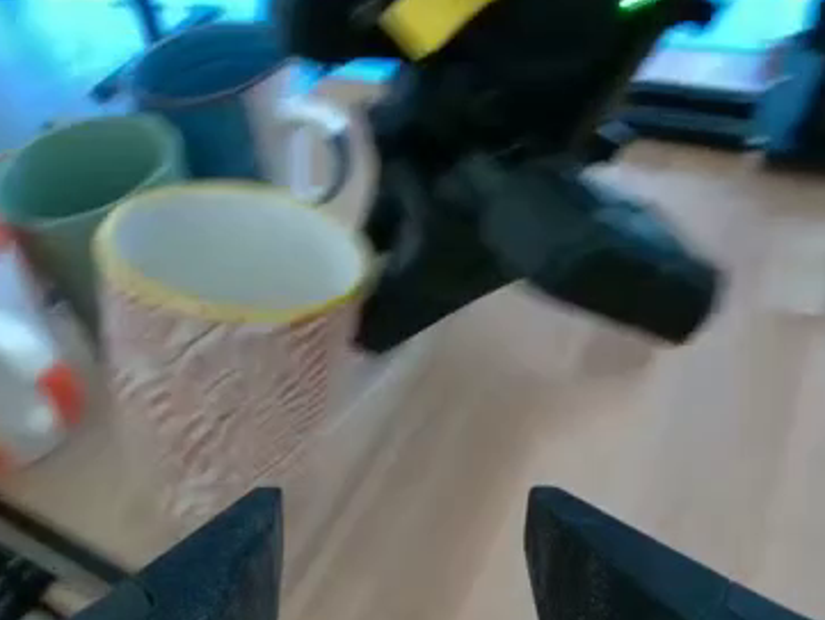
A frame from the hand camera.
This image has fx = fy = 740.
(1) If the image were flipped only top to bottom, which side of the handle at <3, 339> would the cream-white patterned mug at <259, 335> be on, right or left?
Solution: right
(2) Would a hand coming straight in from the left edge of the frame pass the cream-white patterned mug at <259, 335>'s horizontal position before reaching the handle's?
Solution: no
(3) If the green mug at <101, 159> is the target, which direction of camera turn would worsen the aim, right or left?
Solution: right
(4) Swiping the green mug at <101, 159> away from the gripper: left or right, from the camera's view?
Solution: left
